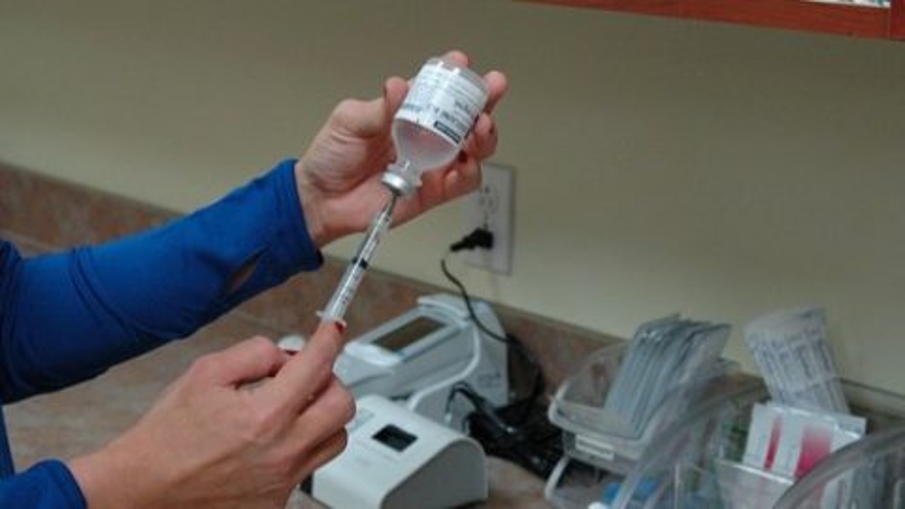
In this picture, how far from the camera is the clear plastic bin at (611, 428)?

1.43 m

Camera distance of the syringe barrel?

1.23 m

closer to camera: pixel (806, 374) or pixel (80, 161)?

Pixel (806, 374)

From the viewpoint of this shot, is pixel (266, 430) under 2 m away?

Yes

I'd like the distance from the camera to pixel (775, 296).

1.48 m

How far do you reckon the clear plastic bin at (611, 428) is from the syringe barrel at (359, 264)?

0.30 m

